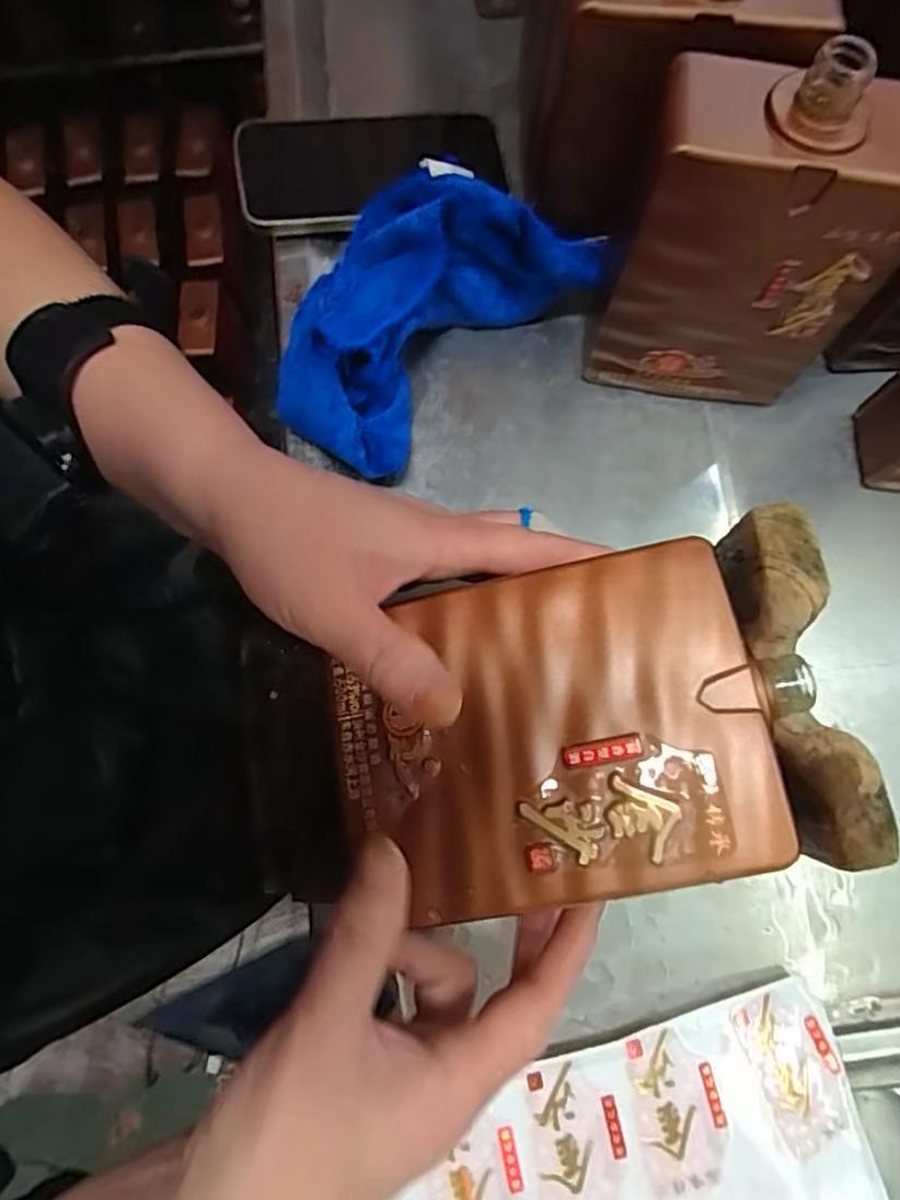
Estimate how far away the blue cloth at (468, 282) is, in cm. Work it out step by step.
Edges: (291, 431), (524, 202)
Actual span ≈ 17.4 cm
Span in pixels = √((524 − 291)² + (431 − 202)²) = 327 px
Focal length ≈ 660 px
Distance from the camera = focal length × actual span / span in pixels = 660 × 17.4 / 327 = 35.1 cm
